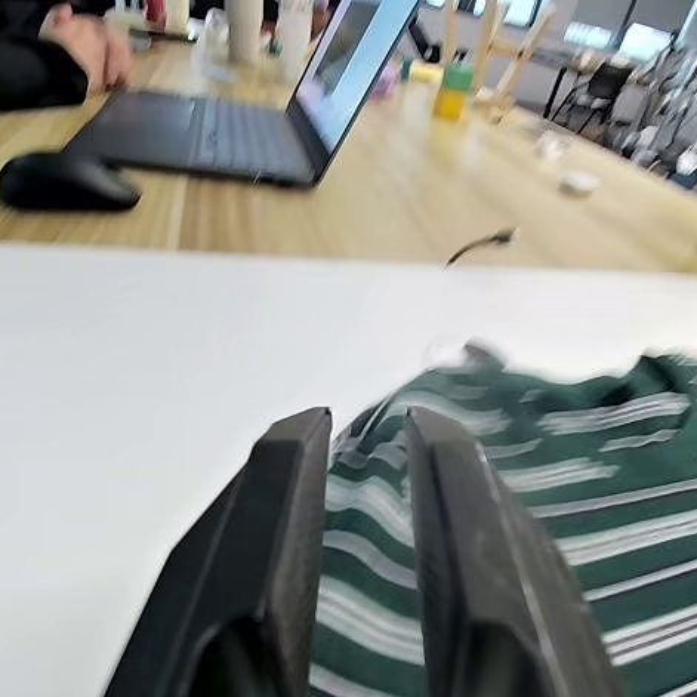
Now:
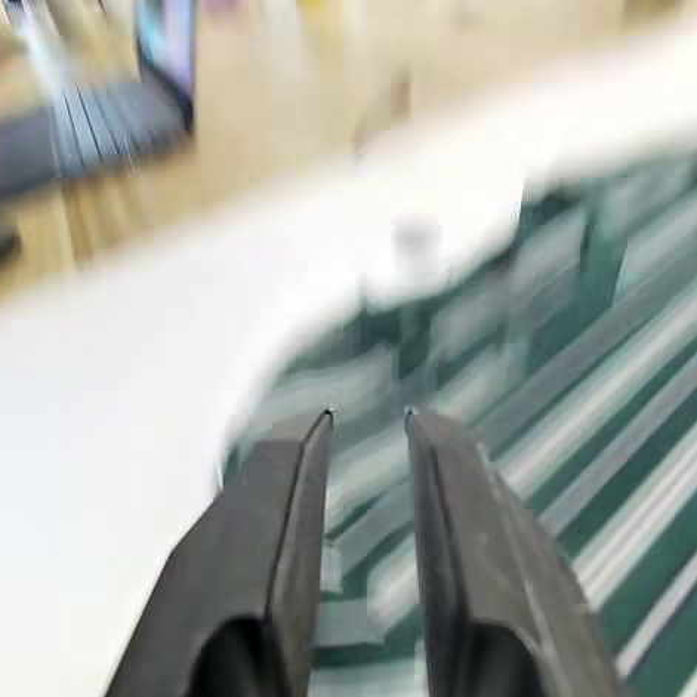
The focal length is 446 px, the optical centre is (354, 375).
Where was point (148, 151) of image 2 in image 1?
[274, 182]
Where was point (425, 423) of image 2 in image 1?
on the gripper
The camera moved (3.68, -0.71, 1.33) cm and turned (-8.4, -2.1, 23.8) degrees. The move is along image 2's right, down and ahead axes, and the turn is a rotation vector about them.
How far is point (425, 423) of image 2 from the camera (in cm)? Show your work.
In image 1: it moves with the camera, so can't triangulate
Estimated depth: about 8.2 cm
